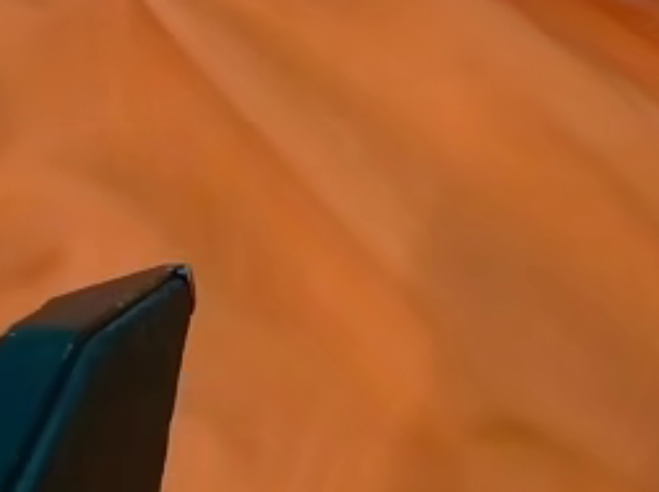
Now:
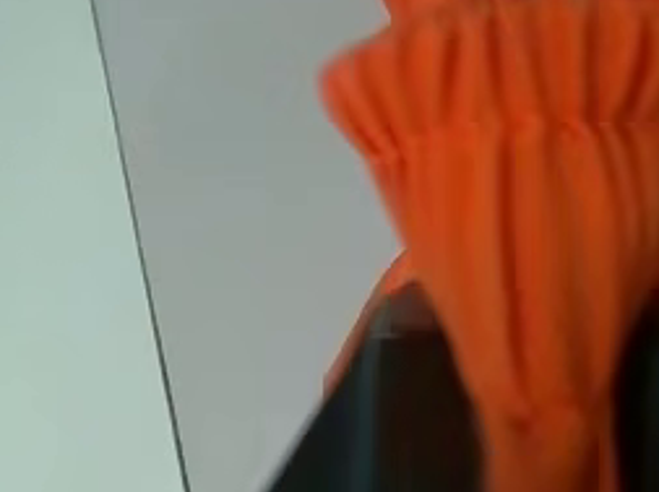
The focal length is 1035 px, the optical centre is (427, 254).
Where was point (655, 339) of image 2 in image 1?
on the gripper
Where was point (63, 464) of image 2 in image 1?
out of view
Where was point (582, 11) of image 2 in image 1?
moved
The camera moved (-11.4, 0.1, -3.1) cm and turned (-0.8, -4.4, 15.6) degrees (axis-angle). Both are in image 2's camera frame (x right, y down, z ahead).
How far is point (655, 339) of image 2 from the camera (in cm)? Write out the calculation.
In image 1: it moves with the camera, so can't triangulate
Depth by eye ≈ 7.0 cm
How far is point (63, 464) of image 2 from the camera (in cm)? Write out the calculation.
In image 1: out of view, so can't triangulate
Depth by eye ≈ 38.5 cm
